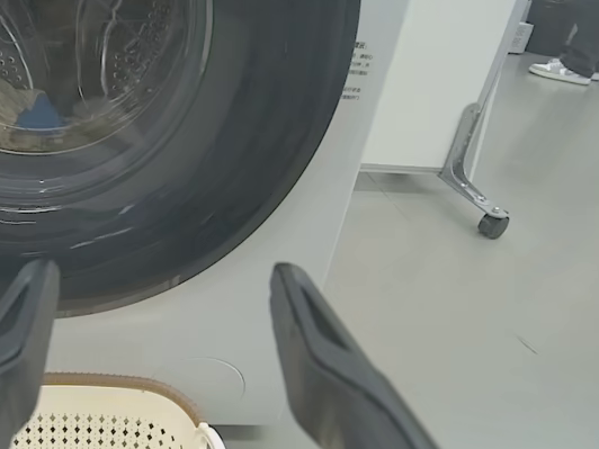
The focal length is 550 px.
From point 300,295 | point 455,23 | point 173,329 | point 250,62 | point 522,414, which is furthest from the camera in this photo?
point 455,23

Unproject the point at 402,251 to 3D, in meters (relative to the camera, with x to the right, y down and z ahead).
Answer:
(0.189, 0.051, 1.134)

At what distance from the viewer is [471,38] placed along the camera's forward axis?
1.220 m

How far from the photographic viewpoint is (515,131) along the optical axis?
1921 millimetres

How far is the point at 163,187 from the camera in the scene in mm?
434

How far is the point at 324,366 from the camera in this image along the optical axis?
0.270 feet

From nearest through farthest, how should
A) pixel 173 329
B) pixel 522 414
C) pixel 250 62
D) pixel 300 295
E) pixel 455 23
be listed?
pixel 300 295 → pixel 250 62 → pixel 173 329 → pixel 522 414 → pixel 455 23

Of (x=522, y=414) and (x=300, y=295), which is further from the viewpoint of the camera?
(x=522, y=414)

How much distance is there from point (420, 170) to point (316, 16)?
3.396 ft

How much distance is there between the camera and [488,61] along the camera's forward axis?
1267 mm

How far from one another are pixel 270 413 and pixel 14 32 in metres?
0.490

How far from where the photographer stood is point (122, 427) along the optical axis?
52.9 centimetres

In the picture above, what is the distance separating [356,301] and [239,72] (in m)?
0.620

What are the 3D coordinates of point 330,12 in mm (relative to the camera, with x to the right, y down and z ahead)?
(20, -138, 366)

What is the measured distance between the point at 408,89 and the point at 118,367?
90.8 centimetres

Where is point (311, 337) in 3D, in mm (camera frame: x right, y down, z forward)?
(1, 17, 87)

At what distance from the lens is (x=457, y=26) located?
1194mm

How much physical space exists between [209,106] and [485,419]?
1.979 ft

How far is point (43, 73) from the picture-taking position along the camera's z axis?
0.459 meters

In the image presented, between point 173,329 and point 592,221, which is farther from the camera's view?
point 592,221

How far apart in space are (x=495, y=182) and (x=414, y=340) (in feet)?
2.421

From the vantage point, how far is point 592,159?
71.90 inches

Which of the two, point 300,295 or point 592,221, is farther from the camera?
point 592,221
